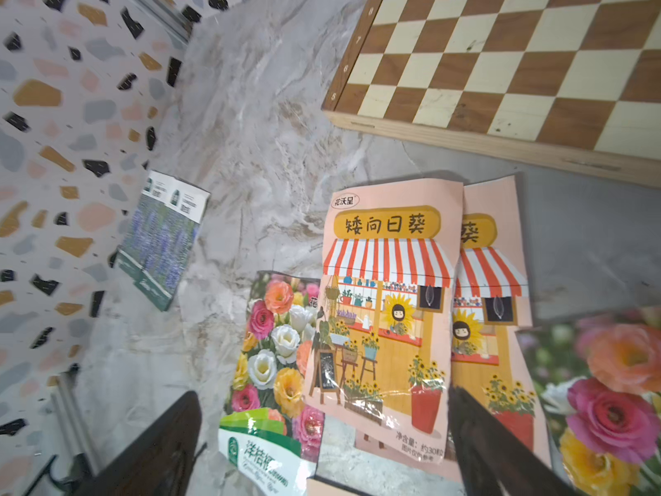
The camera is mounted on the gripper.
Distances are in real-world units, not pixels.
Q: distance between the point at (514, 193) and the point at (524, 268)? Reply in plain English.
The point at (514, 193) and the point at (524, 268) are 46 mm apart.

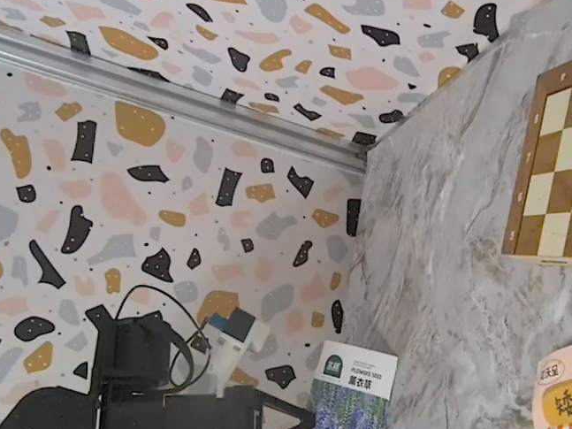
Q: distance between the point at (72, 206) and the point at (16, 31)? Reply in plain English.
The point at (72, 206) and the point at (16, 31) are 203 mm apart.

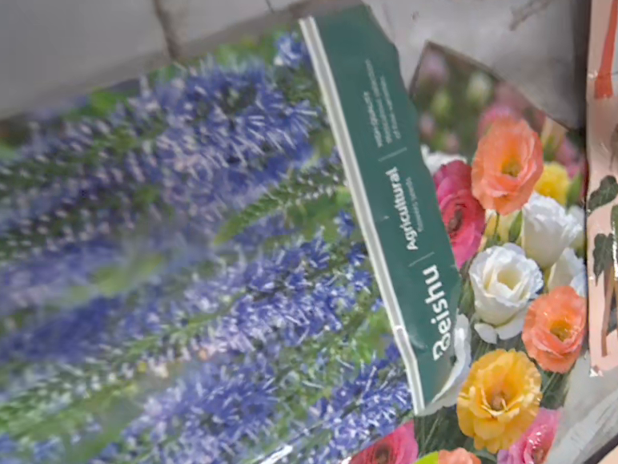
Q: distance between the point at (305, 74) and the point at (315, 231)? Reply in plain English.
The point at (305, 74) and the point at (315, 231) are 37 mm apart.

